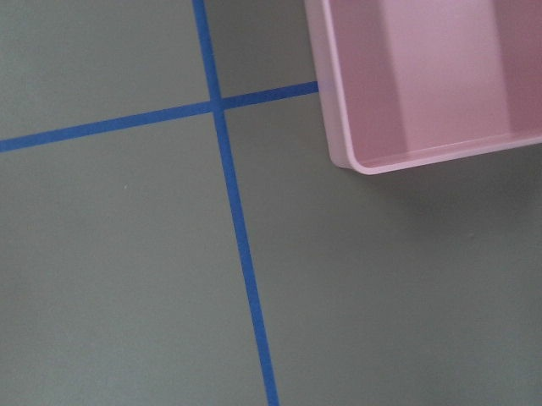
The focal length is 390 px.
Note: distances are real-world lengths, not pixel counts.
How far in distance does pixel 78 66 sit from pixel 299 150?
207 mm

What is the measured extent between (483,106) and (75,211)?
14.87 inches

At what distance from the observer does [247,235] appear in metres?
0.355

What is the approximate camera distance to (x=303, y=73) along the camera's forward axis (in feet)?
1.150

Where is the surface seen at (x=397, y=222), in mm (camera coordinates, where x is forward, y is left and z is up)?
(360, -115, -15)

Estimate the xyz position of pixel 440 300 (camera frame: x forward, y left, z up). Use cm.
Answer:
(36.5, -15.7, -8.8)

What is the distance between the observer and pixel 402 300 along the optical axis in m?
0.363

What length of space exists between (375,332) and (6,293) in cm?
33.5

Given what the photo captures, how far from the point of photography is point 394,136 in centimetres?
35.4

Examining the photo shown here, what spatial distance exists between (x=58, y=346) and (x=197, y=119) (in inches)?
9.42

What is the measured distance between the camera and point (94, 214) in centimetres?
35.0

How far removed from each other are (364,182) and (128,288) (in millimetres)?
233

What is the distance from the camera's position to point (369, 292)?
1.187 ft

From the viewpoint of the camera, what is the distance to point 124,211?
0.350 metres

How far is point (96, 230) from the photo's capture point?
350mm

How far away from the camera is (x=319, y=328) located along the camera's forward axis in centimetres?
36.1

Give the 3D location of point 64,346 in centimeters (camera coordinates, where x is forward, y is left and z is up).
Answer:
(35.3, 18.6, -12.7)

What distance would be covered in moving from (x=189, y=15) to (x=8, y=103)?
0.576 ft
